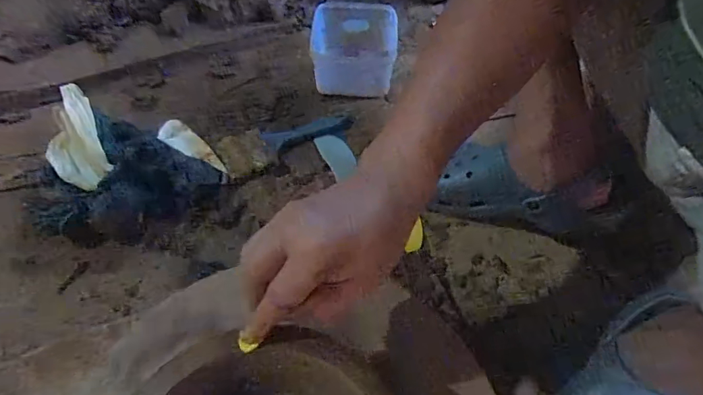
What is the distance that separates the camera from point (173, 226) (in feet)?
2.08

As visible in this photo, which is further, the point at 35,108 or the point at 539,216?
the point at 35,108

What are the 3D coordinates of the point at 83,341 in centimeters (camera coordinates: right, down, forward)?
(-31.9, 17.2, 55.7)

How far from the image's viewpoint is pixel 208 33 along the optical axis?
80.6 cm

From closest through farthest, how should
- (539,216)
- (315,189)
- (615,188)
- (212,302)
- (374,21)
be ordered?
(212,302)
(615,188)
(539,216)
(315,189)
(374,21)

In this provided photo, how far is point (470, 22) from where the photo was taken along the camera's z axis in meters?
0.80

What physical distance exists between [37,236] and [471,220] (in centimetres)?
56.0

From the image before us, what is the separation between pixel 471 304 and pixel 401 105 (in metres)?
0.35

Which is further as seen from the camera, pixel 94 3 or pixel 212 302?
pixel 94 3

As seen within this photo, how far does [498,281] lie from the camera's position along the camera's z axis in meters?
0.60

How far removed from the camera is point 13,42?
0.75 metres

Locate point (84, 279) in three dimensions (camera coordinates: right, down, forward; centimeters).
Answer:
(-34.0, 10.5, 59.6)

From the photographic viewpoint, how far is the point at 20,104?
718 millimetres

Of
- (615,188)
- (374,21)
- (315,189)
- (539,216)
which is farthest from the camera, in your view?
(374,21)

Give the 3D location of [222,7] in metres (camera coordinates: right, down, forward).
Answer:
(-0.222, -0.329, 0.806)

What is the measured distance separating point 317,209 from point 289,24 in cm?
60.6

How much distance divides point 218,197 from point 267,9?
377 millimetres

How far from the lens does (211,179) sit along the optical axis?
0.66m

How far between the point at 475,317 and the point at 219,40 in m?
0.61

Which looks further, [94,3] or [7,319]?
[94,3]

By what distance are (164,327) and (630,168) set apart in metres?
0.52

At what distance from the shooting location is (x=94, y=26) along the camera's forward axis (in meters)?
0.77

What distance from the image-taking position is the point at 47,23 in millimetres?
756
